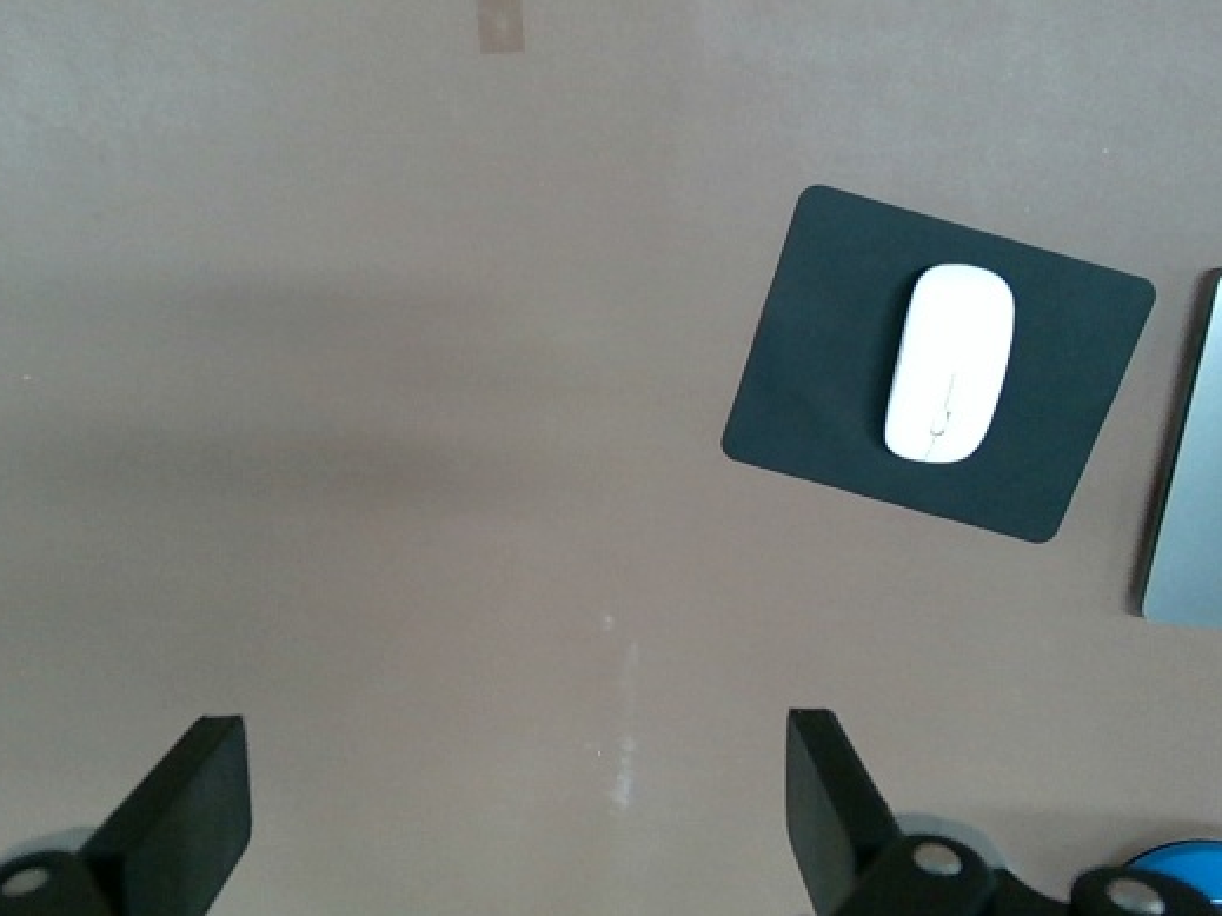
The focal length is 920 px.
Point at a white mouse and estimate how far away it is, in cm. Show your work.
Pixel: (961, 314)
Edges: (930, 461), (972, 266)
Span in pixels = √((972 - 930)² + (461 - 266)²) = 199 px
Physical span ≈ 11.0 cm
Distance from the camera = focal length · physical span / span in pixels = 920 · 11.0 / 199 = 50.9 cm
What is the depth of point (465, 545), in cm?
55.1
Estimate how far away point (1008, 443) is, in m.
0.524
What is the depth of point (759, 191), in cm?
49.8
